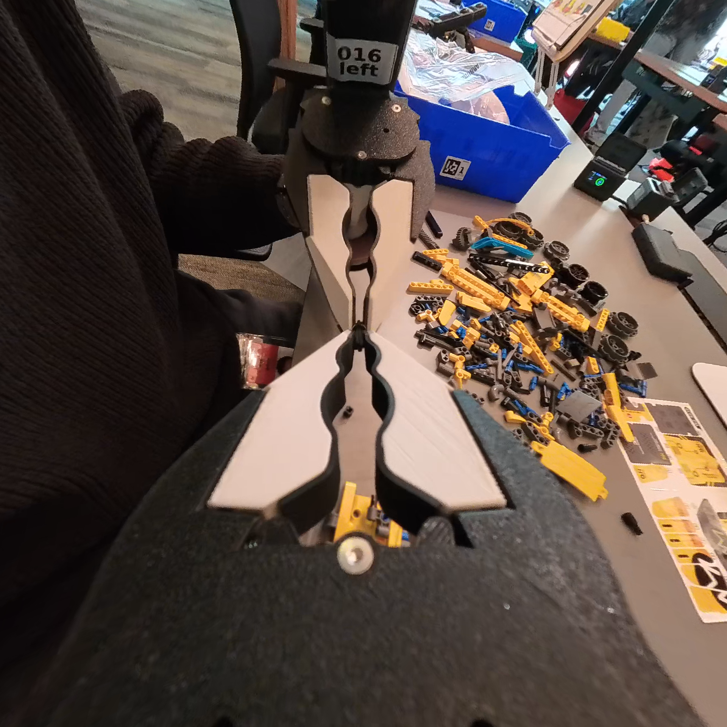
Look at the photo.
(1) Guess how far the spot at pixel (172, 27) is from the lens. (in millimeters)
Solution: Close to 2535 mm.
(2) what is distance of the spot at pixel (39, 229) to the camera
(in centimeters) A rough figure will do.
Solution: Somewhere near 16 cm.
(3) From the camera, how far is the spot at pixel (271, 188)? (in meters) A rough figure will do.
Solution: Roughly 0.29 m from the viewpoint.
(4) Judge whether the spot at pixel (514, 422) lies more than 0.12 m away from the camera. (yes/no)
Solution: yes
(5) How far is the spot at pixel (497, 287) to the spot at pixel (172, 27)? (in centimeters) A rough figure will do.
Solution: They're about 387 cm apart.
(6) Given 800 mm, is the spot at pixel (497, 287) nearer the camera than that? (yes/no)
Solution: yes
